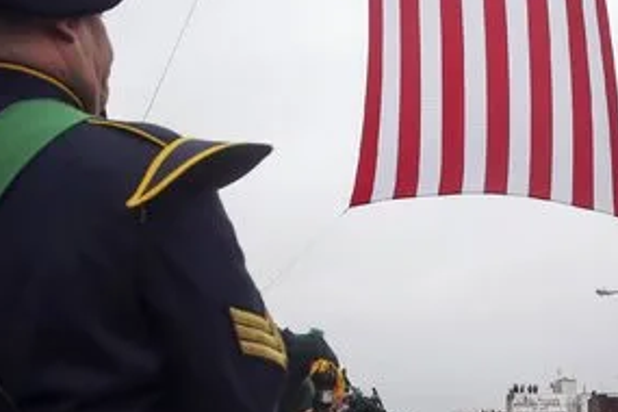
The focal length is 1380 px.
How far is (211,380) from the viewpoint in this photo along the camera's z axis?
2372 millimetres

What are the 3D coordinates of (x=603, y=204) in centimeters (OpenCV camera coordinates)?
(251, -1, 1160)

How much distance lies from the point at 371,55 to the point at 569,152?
1.89m

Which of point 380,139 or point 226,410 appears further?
point 380,139

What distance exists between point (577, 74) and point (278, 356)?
396 inches

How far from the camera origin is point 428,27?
12017 millimetres

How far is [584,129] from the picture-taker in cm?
1190

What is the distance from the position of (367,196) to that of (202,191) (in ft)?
29.2

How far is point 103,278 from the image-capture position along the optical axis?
2.36 m

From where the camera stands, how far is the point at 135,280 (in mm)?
2388

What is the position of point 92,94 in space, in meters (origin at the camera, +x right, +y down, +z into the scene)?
(-0.41, -0.21, 2.68)

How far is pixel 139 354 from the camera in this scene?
2384mm

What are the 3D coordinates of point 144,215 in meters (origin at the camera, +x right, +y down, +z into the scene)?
(-0.28, 0.02, 2.37)

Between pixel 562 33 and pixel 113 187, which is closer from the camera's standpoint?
pixel 113 187

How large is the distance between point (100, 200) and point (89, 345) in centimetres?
24

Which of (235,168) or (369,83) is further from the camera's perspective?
(369,83)

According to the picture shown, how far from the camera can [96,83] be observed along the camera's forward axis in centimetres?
269

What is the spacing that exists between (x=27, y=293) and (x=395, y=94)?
947 cm

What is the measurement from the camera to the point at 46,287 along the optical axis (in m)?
2.34

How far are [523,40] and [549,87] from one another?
50 centimetres

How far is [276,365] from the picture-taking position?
8.06 feet
